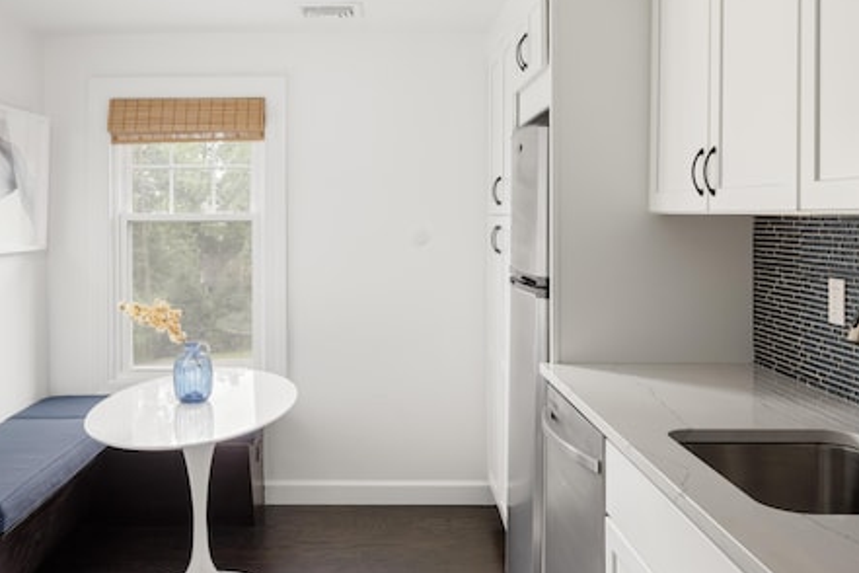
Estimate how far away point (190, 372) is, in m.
3.494
